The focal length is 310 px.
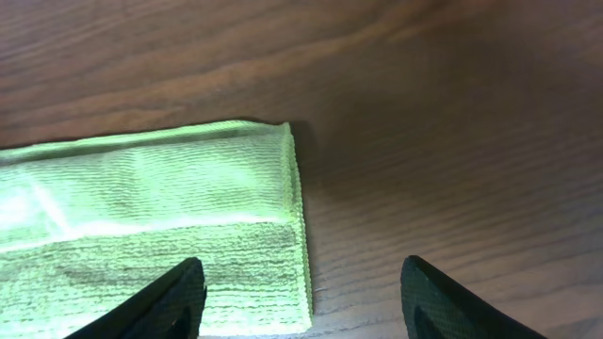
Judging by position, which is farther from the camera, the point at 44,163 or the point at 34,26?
the point at 34,26

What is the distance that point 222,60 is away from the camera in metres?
0.203

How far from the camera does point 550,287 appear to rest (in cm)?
15.9

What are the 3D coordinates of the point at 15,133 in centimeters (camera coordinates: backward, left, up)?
(-21.7, 20.2, 2.5)

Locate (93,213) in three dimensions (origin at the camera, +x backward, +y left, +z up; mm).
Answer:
(-183, 124, -27)

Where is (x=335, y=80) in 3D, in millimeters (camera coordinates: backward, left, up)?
(-191, -23, 55)

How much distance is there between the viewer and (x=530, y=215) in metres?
0.165

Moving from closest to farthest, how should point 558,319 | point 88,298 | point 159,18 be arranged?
point 558,319
point 88,298
point 159,18

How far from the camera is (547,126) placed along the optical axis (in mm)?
171

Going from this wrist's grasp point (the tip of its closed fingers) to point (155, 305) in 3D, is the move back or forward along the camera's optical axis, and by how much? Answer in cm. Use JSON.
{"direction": "back", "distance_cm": 2.9}

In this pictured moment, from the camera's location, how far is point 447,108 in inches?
7.07

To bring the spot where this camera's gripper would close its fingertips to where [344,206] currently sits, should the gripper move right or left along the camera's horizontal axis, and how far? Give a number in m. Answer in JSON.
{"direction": "right", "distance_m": 0.027}

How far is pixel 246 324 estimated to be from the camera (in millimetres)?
172

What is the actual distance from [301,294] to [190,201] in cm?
8.4

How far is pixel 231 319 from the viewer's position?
17.3 cm

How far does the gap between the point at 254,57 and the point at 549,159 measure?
0.605 ft

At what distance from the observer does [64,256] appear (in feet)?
0.626

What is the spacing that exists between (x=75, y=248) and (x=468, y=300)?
0.721 ft

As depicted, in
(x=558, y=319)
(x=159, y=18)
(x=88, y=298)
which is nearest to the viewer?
(x=558, y=319)

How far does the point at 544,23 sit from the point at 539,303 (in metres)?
0.159

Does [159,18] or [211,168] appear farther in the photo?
[159,18]

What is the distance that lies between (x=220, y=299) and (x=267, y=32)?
0.170m

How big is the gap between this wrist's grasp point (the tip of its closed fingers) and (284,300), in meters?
0.085

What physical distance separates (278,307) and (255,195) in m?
0.064

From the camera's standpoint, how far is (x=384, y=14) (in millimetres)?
193

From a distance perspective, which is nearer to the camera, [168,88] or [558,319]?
[558,319]

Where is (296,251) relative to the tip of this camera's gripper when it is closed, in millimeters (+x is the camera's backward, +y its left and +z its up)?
(-78, 1, -12)
